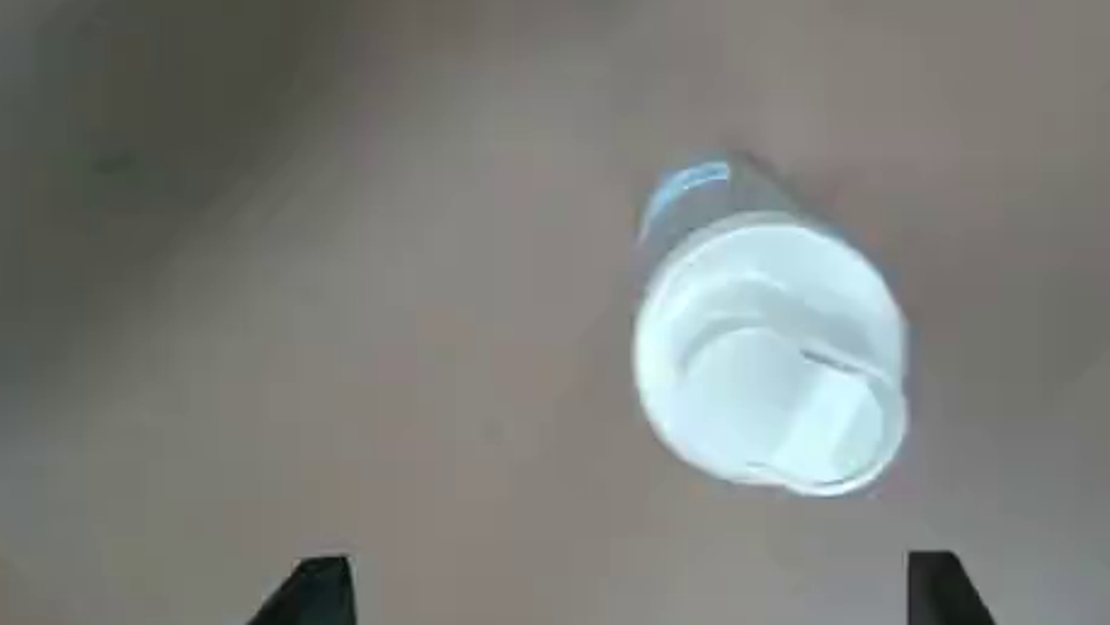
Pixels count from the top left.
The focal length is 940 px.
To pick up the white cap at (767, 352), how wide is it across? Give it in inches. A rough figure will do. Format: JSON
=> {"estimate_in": 2}
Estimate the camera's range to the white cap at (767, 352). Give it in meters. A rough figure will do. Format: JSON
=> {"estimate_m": 0.19}
